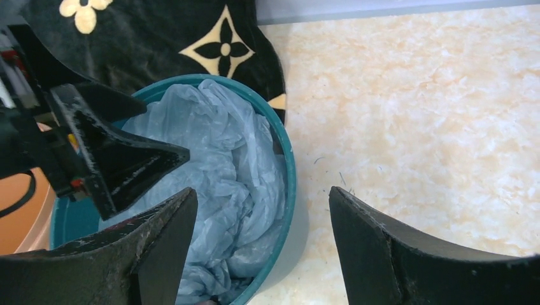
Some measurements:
### how far do the fingers have to go forward to get to the teal bucket at (x=76, y=216)
[centimetres]
5.3 cm

### Please say if the teal bucket at (x=76, y=216) is on the left or right of the tool.
left

